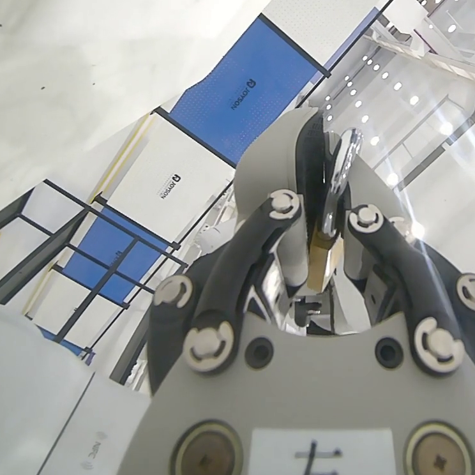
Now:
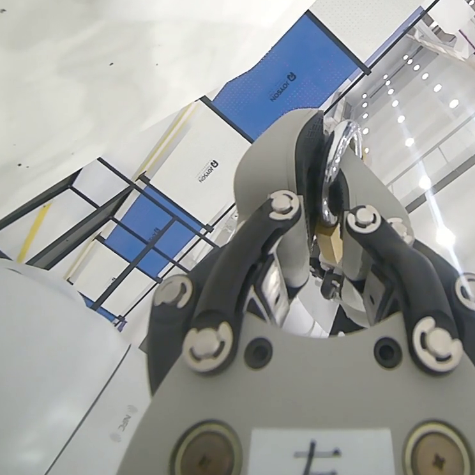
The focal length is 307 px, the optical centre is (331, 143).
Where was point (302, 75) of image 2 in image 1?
[262, 81]
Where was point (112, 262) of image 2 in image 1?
[72, 291]
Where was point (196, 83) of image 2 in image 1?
[139, 99]
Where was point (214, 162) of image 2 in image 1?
[175, 176]
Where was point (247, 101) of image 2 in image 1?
[207, 110]
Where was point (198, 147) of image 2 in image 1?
[158, 162]
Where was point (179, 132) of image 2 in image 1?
[136, 147]
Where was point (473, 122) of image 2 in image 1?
[433, 117]
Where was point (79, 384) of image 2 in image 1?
[43, 416]
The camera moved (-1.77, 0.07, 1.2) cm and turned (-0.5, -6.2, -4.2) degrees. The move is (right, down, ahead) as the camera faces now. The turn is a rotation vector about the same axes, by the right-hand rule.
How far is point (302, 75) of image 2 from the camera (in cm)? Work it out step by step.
Match in image 1: (262, 81)
Lens distortion: small
Corrected for the turn = (262, 81) rotated by (0.5, 6.2, 4.2) degrees = (301, 76)
Disparity in x = 301 - 302 = -1 px, too small to triangulate
Depth by eye ≈ 331.4 cm
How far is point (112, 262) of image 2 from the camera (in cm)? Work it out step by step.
Match in image 1: (72, 291)
Lens distortion: too large to triangulate
Depth by eye ≈ 569.0 cm
